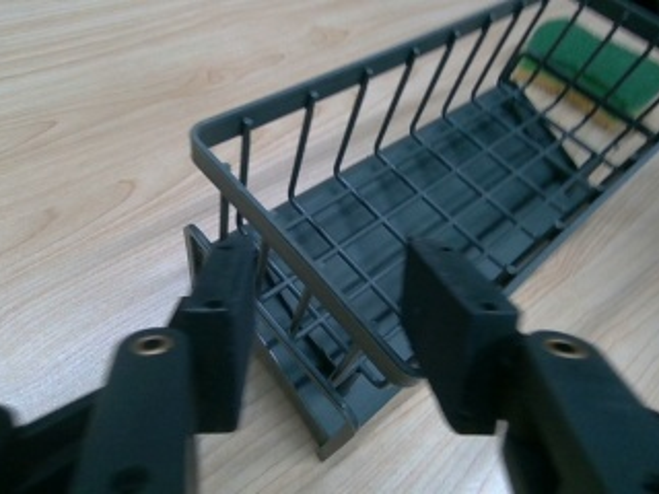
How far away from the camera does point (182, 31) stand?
0.32 meters

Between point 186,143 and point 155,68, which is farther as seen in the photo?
point 155,68

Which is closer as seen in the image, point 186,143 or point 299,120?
point 186,143

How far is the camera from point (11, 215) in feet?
0.68

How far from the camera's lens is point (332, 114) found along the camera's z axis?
300 millimetres

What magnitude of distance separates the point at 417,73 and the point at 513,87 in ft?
0.23

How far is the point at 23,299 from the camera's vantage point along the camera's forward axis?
0.609 ft

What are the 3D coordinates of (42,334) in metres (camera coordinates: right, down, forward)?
(-0.124, 0.038, 0.180)

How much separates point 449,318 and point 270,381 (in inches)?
5.23

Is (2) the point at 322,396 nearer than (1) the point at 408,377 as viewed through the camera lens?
No

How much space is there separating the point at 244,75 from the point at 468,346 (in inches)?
10.92

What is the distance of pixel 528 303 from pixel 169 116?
0.763 feet

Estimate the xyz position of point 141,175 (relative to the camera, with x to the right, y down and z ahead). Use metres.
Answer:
(-0.104, -0.039, 0.238)

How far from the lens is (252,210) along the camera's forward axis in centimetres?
14.4

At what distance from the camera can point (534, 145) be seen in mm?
308

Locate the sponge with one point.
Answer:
(602,56)

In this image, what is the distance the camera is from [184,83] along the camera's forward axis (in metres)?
0.29

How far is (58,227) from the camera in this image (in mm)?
209
